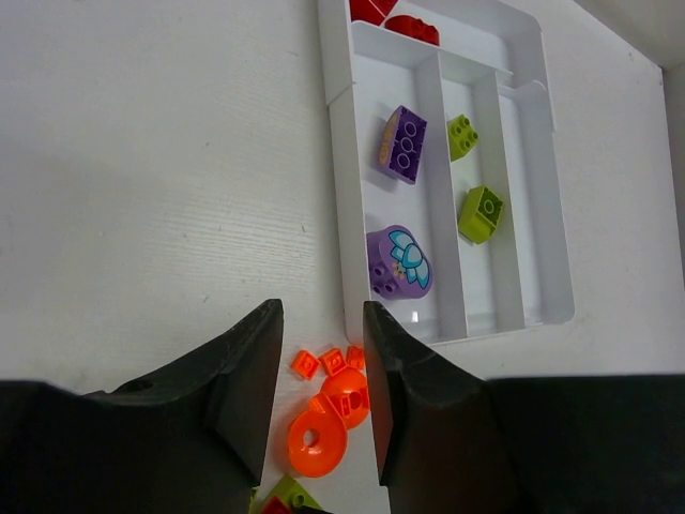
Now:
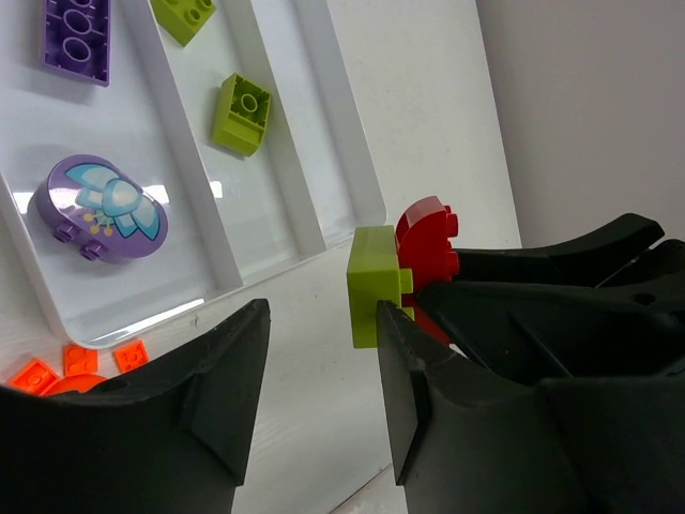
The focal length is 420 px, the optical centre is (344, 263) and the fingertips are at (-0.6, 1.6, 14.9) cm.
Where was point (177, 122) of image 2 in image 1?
[443, 213]
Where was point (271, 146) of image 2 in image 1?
[492, 240]
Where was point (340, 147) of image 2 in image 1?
[541, 249]
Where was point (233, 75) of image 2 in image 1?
[482, 186]
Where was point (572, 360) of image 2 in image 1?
out of view
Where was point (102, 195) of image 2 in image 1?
[403, 252]
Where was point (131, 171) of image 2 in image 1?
[418, 241]
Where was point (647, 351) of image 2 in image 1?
out of view
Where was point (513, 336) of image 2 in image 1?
out of view
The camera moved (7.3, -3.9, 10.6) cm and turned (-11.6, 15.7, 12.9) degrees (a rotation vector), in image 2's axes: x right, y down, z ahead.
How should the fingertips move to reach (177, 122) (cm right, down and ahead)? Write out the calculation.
Match in image 1: (443, 213)
Lens distortion: small
With the camera's turn undone = (443, 213) rotated by (11.6, -15.7, -12.9) degrees = (305, 117)
Disparity in x = 305 - 177 = 128 px
Pixels from centre = 305 - 344 = -39 px
Depth = (focal length × move right - pixels from centre × move ahead) / disparity = (420 × 7.3 - (-39) × 10.6) / 128 = (3066 - (-413.4)) / 128 = 3479.4 / 128 = 27.2 cm
Right of the camera ≈ -11.0 cm
Down from the camera ≈ -9.2 cm
Offset = (right, down, depth) - fingertips = (-11.0, -9.2, 27.2) - (-0.6, 1.6, 14.9) = (-10.4, -10.8, 12.3) cm
Between the fingers? no
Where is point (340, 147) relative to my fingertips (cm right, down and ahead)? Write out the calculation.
Match in image 1: (541, 249)
Lens distortion: small
With the camera's turn undone = (541, 249) rotated by (11.6, -15.7, -12.9) degrees = (402, 137)
Disparity in x = 402 - 340 = 62 px
Pixels from centre = 402 - 344 = 58 px
Depth = (focal length × move right - pixels from centre × move ahead) / disparity = (420 × 7.3 - 58 × 10.6) / 62 = (3066 - 614.8) / 62 = 2451.2 / 62 = 39.5 cm
Right of the camera = (x - centre x) × depth / focal length = (340 - 344) × 39.5 / 420 = -0.4 cm
Down from the camera = (y - centre y) × depth / focal length = (147 - 263) × 39.5 / 420 = -10.9 cm
Offset = (right, down, depth) - fingertips = (-0.4, -10.9, 39.5) - (-0.6, 1.6, 14.9) = (0.2, -12.5, 24.6) cm
Between the fingers? no
